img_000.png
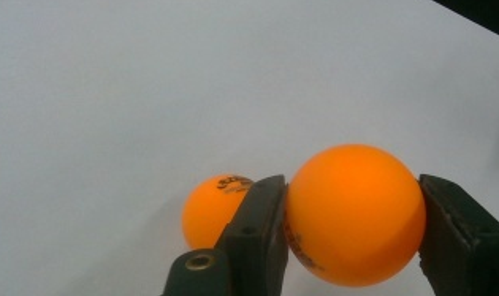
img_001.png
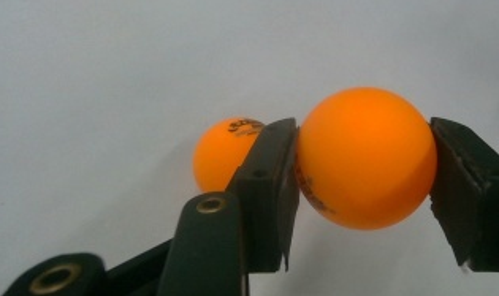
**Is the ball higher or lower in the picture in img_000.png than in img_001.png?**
lower

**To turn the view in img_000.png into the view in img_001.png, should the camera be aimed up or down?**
down

